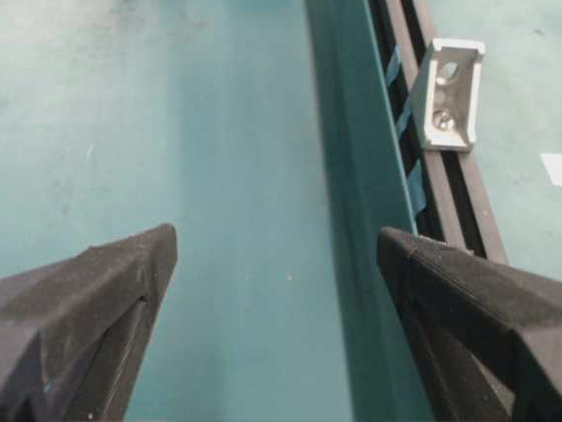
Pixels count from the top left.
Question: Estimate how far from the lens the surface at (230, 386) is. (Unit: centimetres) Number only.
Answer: 20.1

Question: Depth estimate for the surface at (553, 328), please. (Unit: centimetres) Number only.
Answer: 9.3

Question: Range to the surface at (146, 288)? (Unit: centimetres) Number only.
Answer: 14.5

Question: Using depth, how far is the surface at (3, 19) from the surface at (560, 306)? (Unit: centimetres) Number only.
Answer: 28.1

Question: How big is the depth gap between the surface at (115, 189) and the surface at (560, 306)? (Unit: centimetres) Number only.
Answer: 14.1

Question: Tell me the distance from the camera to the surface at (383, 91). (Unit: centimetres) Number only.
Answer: 29.5

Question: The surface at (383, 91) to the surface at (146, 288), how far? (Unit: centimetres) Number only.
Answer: 18.5

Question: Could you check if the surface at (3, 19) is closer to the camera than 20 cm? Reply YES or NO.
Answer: NO

